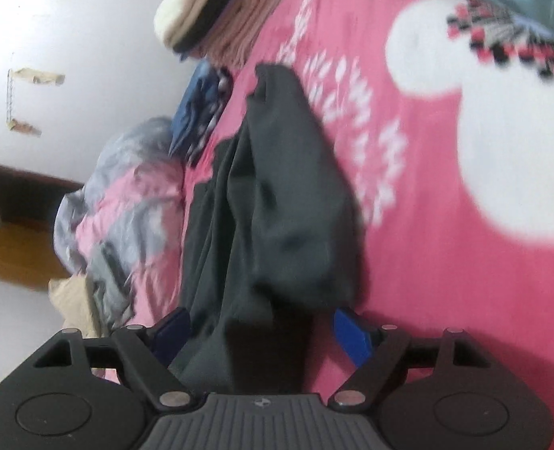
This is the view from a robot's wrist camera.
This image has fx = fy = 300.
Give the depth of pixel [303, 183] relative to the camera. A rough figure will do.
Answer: 0.22 m
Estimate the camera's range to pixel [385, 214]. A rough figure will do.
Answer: 0.17 m
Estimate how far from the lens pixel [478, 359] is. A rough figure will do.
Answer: 0.07 m
